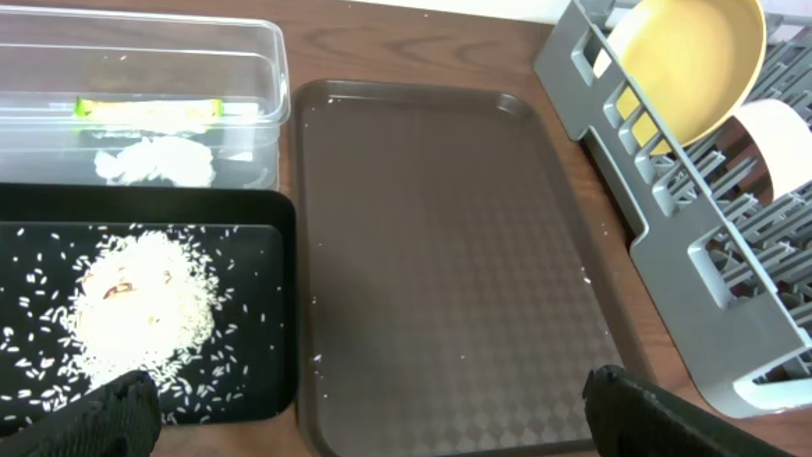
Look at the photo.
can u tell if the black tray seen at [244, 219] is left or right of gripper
left
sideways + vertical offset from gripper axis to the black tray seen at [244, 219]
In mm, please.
left 112 and down 95
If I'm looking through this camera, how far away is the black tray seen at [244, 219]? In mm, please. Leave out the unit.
404
